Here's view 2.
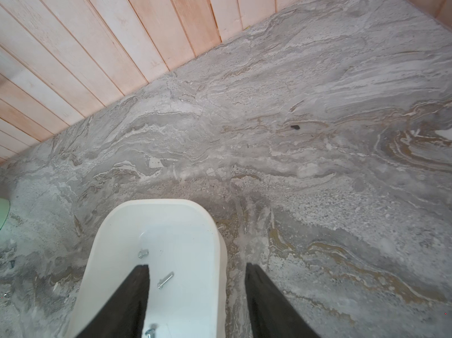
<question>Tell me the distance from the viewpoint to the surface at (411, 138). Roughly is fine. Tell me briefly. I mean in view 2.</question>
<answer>I'd estimate 9 inches.</answer>
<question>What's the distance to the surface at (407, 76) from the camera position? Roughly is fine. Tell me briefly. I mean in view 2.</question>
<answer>Roughly 10 inches from the viewpoint.</answer>
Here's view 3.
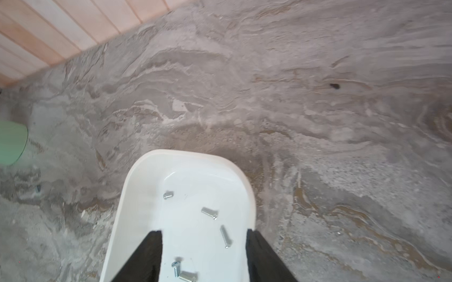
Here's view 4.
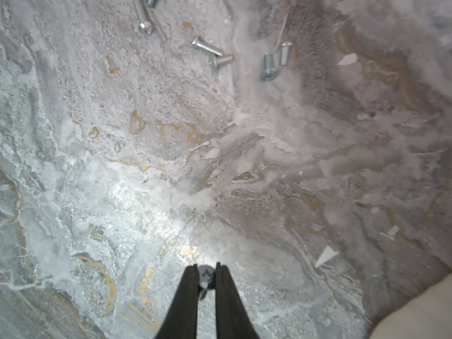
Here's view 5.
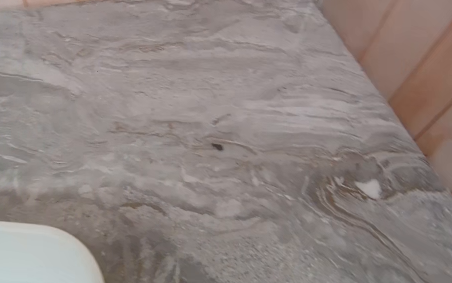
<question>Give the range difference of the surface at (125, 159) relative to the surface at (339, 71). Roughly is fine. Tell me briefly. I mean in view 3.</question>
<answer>Estimated 2 inches.</answer>
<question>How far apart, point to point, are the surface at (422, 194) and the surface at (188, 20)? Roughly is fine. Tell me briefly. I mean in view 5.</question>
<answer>The distance is about 12 inches.</answer>
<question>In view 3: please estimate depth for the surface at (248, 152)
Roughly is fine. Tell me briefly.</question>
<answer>I'd say 10 inches.</answer>
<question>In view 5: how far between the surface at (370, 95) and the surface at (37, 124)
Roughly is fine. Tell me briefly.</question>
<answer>Straight line: 14 inches.</answer>
